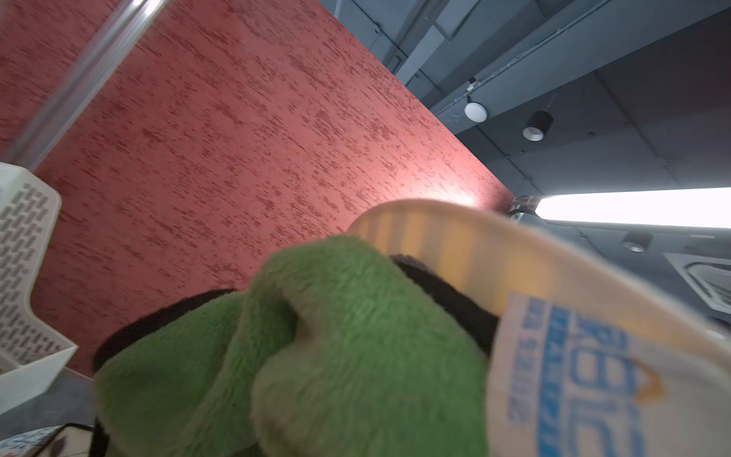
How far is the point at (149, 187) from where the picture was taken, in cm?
58.4
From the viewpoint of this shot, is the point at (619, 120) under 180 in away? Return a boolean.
true
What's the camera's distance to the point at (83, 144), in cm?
54.8
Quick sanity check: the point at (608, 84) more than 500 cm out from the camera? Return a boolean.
false
